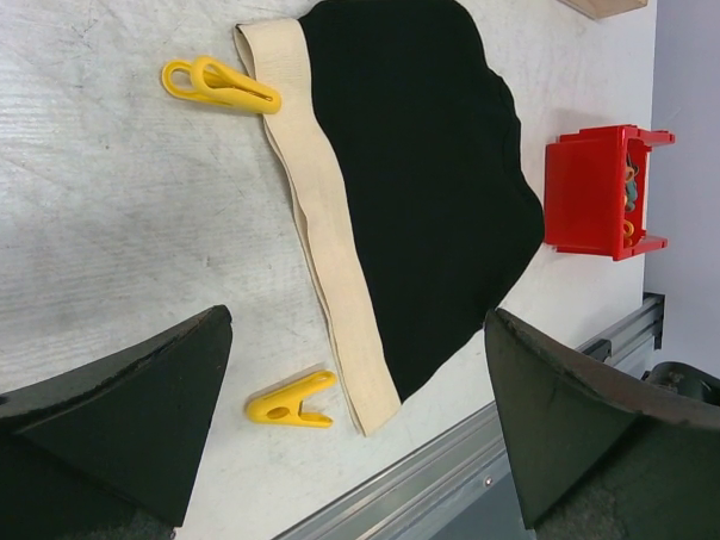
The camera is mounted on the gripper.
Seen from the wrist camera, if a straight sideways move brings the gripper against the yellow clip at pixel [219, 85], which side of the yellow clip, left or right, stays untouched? left
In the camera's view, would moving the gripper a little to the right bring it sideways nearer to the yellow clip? no
